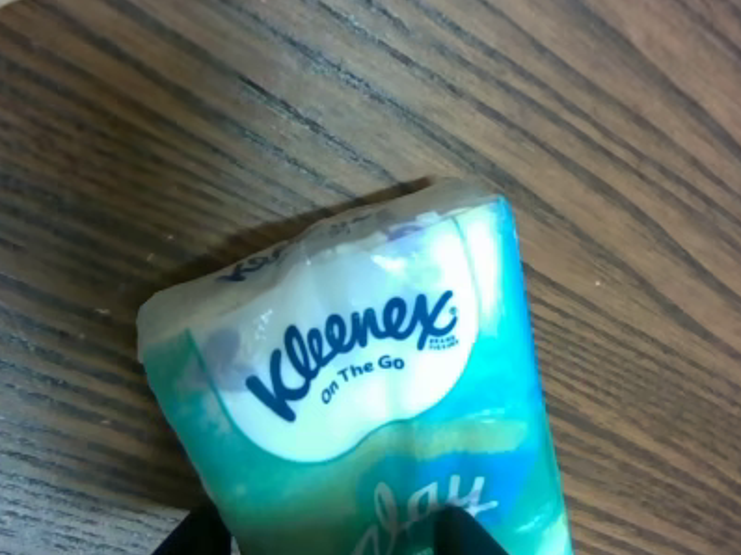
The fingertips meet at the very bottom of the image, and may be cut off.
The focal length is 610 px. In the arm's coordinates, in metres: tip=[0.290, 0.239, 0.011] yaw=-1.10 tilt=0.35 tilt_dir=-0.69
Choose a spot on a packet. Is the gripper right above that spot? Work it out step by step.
Packet: at (337, 356)
Going straight down, the gripper lands at: (349, 539)
Gap right in the image ≈ -0.003 m
Gap up in the image ≈ 0.032 m
Image right, in the arm's axes = (cos(yaw), sin(yaw)) = (cos(-1.10), sin(-1.10)) = (0.454, -0.891)
Image up, in the arm's axes = (-sin(yaw), cos(yaw)) = (0.891, 0.454)
Move = gap right * image right + gap up * image up = -0.003 * (0.454, -0.891) + 0.032 * (0.891, 0.454) = (0.027, 0.017) m
Goal = tip + move = (0.290, 0.239) + (0.027, 0.017) = (0.317, 0.256) m
Length of the move = sqrt(0.027^2 + 0.017^2) = 0.032 m
Lined up (within 0.02 m)? 0.032 >= 0.02, so no
